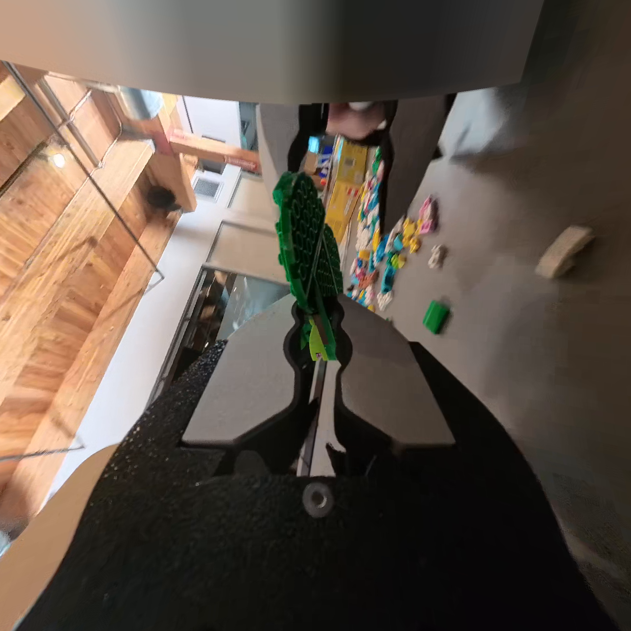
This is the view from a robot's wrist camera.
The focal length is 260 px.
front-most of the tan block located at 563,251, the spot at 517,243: tan block located at 563,251
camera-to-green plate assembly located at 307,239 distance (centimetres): 10.9
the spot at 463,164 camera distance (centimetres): 17.3
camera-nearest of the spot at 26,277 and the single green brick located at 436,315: single green brick located at 436,315
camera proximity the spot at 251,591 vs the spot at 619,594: spot at 251,591
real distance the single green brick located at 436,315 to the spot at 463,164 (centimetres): 10.4
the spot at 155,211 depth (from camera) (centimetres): 449.0
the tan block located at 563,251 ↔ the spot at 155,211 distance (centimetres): 550.0
